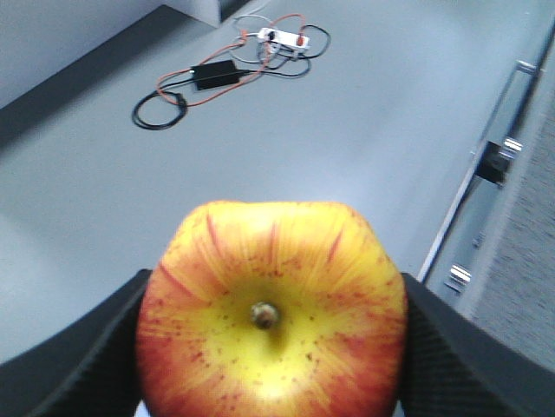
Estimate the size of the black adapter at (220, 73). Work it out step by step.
Real size ≈ 17.7 cm
Edges: (192, 79), (237, 70)
Size in pixels = √((237 − 192)² + (79 − 70)²) = 46 px
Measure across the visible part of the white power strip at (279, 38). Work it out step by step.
Real size ≈ 23.0 cm
Edges: (258, 33), (309, 45)
Size in pixels = √((309 − 258)² + (45 − 33)²) = 52 px
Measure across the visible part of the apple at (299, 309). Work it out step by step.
Real size ≈ 5.9 cm
Edges: (140, 309), (406, 309)
Size in pixels = 406 − 140 = 266 px
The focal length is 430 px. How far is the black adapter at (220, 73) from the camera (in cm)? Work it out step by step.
Depth = focal length × real size ÷ size in pixels = 430 × 17.7 ÷ 46 = 165.5 cm
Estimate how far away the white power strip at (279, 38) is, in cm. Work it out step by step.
Depth = focal length × real size ÷ size in pixels = 430 × 23.0 ÷ 52 = 190.2 cm
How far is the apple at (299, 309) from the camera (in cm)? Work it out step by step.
Depth = focal length × real size ÷ size in pixels = 430 × 5.9 ÷ 266 = 9.5 cm
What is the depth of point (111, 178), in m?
1.415
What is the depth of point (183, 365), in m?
0.089
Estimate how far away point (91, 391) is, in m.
0.074
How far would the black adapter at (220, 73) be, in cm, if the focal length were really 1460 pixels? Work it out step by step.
Depth = focal length × real size ÷ size in pixels = 1460 × 17.7 ÷ 46 = 561.8 cm
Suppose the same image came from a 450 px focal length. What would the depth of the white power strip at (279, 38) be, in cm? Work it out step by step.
Depth = focal length × real size ÷ size in pixels = 450 × 23.0 ÷ 52 = 199.0 cm
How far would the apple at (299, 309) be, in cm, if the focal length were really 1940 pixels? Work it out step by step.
Depth = focal length × real size ÷ size in pixels = 1940 × 5.9 ÷ 266 = 43.0 cm
